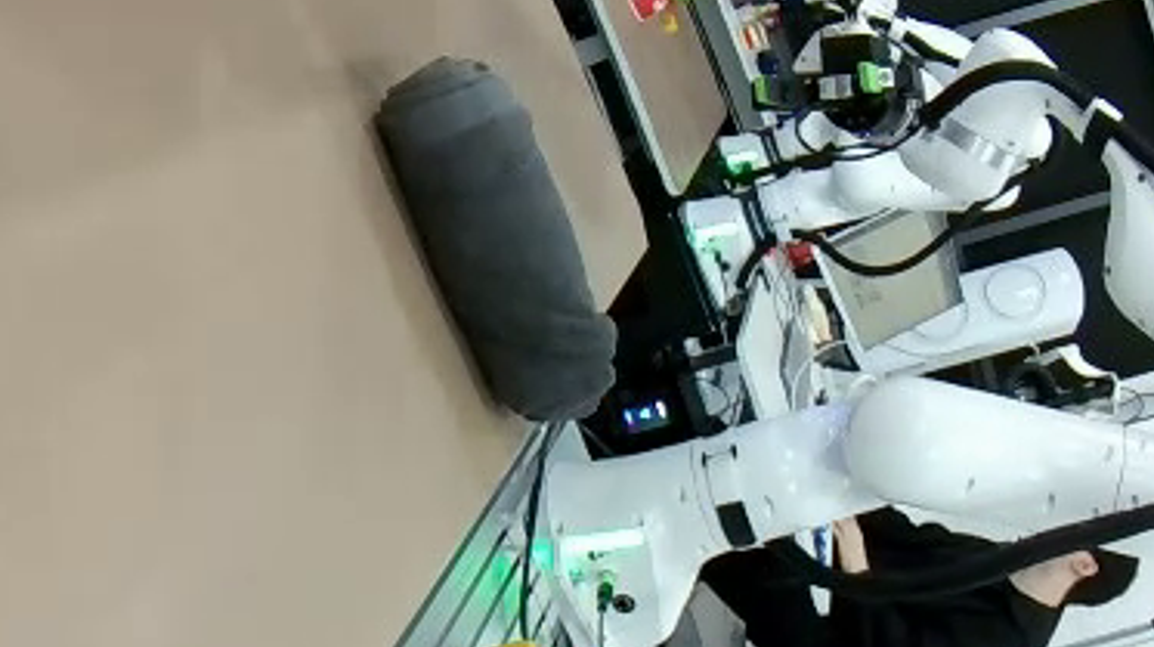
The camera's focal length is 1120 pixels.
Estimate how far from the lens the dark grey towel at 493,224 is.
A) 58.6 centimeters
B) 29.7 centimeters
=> A)
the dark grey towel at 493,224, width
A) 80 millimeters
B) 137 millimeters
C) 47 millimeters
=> A)
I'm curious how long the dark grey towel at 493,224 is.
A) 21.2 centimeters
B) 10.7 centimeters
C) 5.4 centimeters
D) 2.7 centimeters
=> A)
